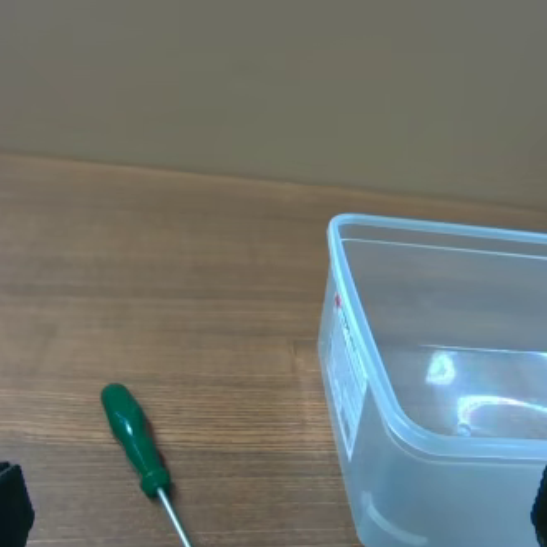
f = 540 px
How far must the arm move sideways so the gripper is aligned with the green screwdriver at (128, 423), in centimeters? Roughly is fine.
8 cm to the left.
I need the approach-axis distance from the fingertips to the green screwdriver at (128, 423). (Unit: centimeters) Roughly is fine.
About 16 cm.
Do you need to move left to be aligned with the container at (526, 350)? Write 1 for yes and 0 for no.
0
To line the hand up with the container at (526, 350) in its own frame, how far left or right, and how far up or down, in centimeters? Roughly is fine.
18 cm to the right, 14 cm down.
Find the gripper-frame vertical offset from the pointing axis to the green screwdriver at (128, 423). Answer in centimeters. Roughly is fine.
11 cm down.
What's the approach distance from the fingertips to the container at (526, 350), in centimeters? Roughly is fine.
About 27 cm.
